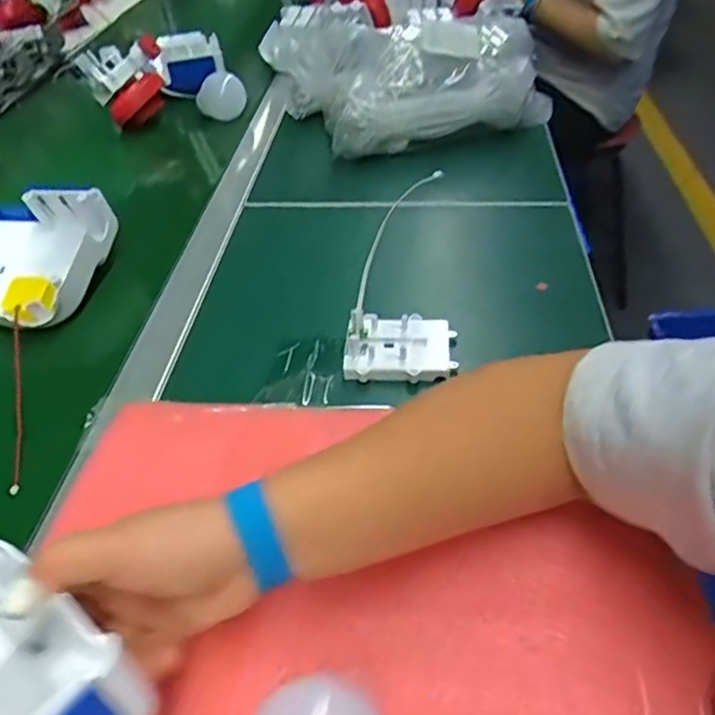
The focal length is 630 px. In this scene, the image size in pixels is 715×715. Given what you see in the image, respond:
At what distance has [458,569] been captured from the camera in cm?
35.6

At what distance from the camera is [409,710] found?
30.3cm

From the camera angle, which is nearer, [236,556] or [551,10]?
[236,556]

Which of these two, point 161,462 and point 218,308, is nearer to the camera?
point 161,462

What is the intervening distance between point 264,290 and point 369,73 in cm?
29.5

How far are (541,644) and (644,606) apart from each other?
0.06 metres

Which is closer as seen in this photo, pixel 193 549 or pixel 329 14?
pixel 193 549

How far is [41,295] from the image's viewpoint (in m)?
0.55

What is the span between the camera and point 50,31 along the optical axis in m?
1.14

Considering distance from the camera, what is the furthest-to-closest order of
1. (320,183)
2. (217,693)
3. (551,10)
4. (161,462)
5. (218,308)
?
(551,10) → (320,183) → (218,308) → (161,462) → (217,693)

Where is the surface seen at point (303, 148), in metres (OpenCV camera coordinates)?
(-0.080, -0.308, 0.933)

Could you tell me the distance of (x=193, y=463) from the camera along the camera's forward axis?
0.44m

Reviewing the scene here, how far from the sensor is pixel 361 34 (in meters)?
0.81

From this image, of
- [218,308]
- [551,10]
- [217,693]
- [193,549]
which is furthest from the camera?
[551,10]

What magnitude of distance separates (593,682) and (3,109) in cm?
114.6

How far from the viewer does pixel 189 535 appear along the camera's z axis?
28.2cm

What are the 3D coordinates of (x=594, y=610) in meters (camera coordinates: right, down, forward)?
(0.125, 0.134, 0.334)

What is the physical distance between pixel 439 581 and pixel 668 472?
0.457 ft

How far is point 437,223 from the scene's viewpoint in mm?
658

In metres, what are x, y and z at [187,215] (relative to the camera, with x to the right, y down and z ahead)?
(-0.256, -0.214, 0.951)

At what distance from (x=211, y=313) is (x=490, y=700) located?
1.938 ft

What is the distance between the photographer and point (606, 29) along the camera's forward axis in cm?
118.9

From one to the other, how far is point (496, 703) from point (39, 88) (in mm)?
1215
